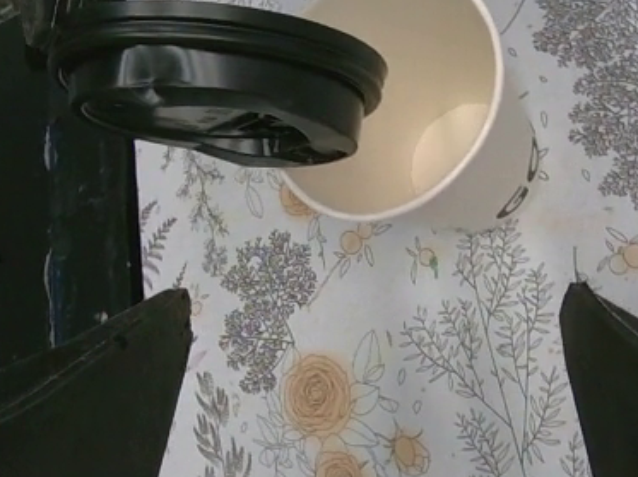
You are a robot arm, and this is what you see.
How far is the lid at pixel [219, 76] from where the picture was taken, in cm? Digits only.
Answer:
15.2
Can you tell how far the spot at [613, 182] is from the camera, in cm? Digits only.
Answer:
27.8
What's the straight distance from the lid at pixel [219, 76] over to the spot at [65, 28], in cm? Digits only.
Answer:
3.9
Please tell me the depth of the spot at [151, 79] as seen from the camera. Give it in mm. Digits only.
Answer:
153
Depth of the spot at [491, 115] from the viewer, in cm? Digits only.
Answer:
19.3
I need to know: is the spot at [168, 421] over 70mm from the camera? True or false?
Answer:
true
